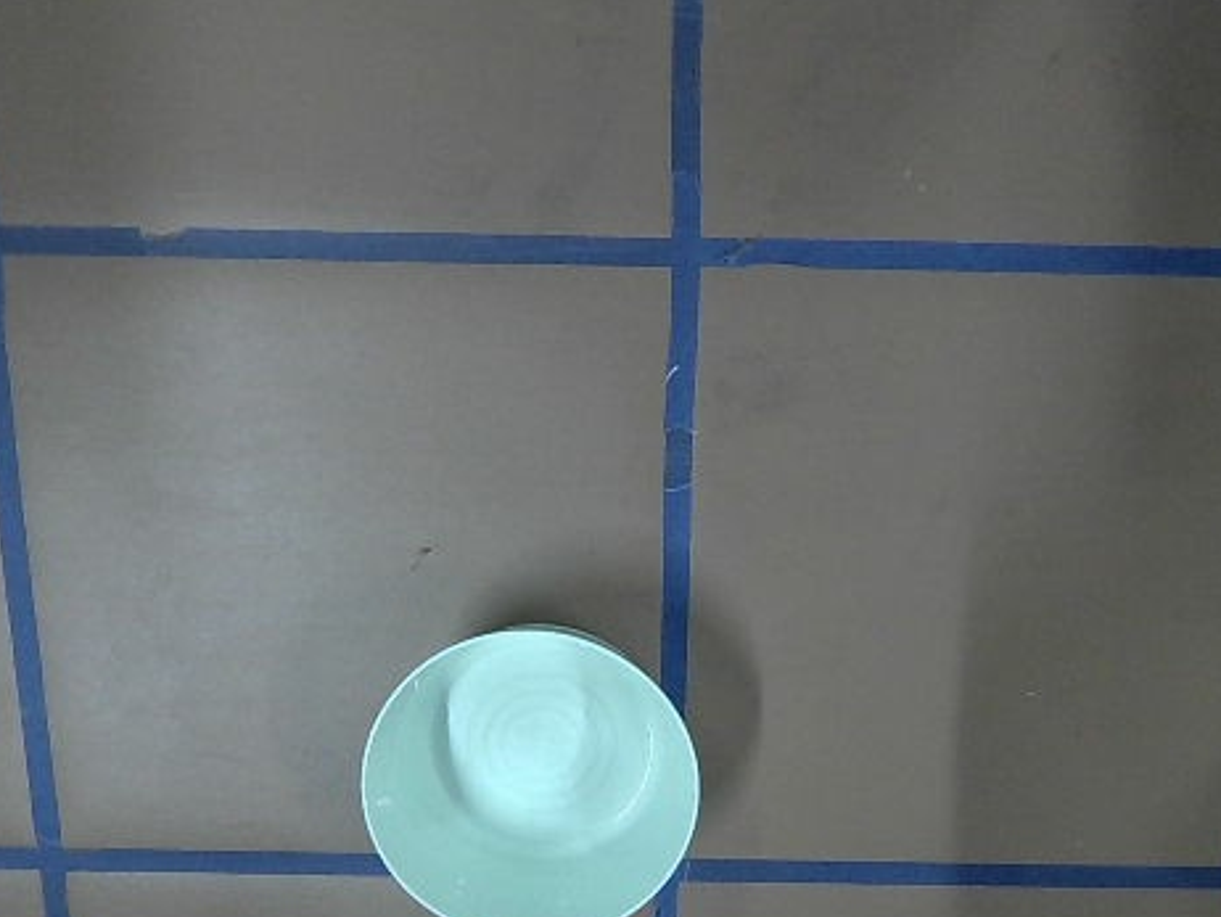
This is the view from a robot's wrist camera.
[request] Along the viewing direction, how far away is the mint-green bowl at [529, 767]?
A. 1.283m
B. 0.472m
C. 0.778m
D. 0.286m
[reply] B. 0.472m
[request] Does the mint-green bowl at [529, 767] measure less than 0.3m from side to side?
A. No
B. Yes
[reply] B. Yes
